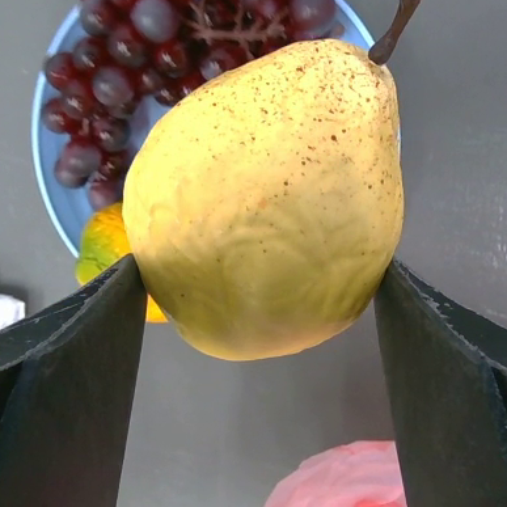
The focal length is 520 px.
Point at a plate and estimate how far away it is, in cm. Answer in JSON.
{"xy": [68, 206], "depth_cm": 29.6}
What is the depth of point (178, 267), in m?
0.115
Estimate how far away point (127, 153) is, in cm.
29.4
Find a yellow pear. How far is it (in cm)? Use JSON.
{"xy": [263, 205], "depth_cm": 10.6}
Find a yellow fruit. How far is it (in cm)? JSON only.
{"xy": [106, 245], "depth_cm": 24.4}
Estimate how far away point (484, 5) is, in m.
0.260
